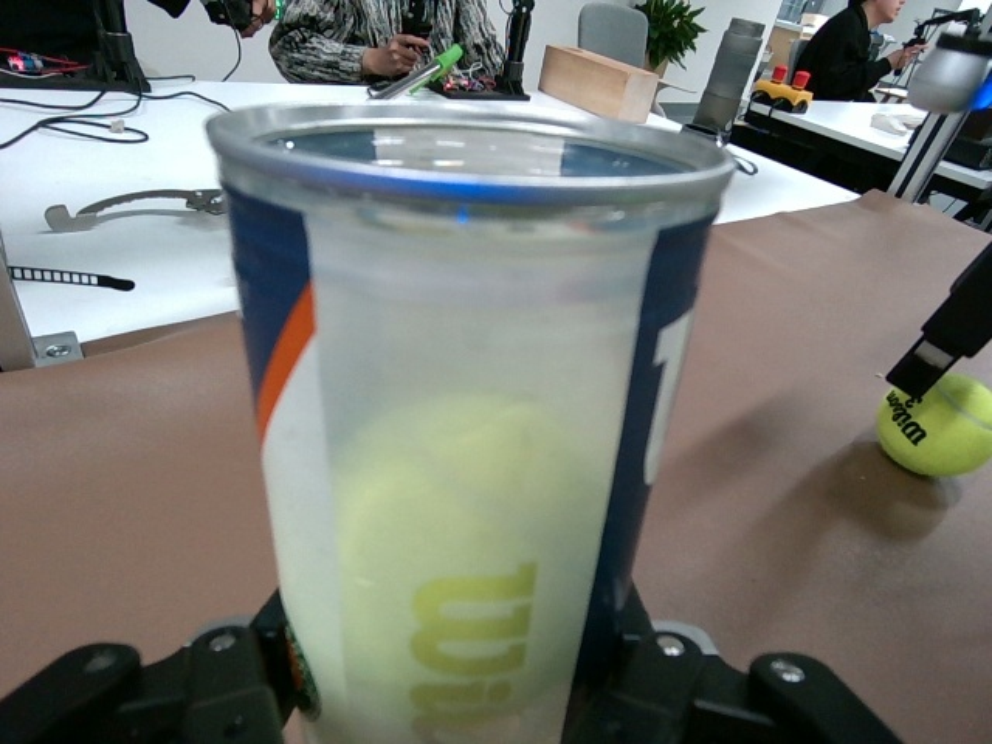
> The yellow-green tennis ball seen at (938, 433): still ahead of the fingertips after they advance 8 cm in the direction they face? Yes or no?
yes
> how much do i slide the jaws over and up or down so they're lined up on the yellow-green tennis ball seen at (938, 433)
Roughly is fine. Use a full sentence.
The planar move that aligns the end effector with the yellow-green tennis ball seen at (938, 433) is 27 cm to the right and 1 cm up.
